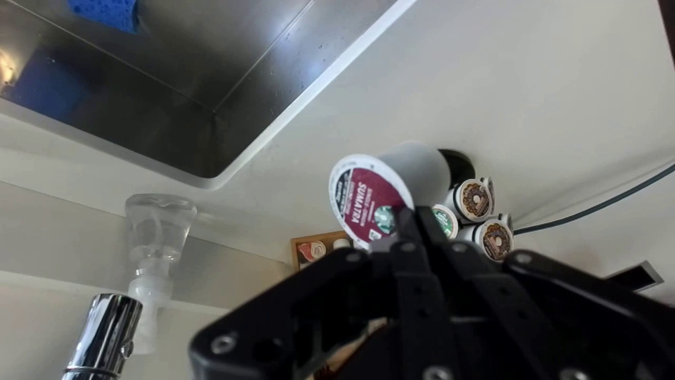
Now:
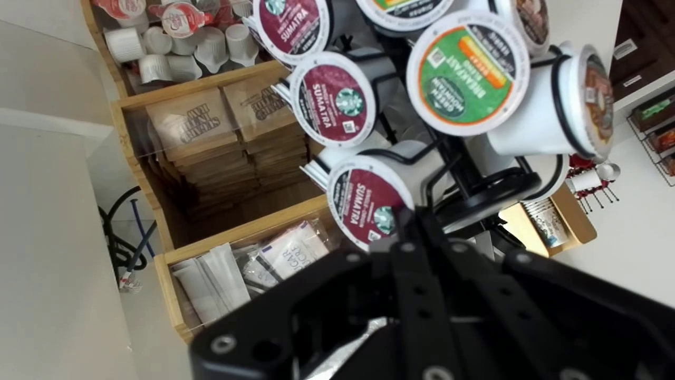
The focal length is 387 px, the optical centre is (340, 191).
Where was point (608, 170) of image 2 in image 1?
out of view
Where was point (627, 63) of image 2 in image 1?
out of view
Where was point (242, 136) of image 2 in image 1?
hidden
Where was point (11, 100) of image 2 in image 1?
hidden
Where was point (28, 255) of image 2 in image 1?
out of view
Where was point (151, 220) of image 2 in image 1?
hidden
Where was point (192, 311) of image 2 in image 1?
out of view
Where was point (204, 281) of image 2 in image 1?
out of view
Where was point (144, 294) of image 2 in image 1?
out of view
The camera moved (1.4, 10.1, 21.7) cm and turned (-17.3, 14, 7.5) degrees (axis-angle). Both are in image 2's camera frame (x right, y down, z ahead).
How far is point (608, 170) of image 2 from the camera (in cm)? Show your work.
In image 1: out of view, so can't triangulate
Depth by eye ~ 176.3 cm
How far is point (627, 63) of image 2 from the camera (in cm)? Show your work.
In image 1: out of view, so can't triangulate
Depth by eye ~ 166.9 cm
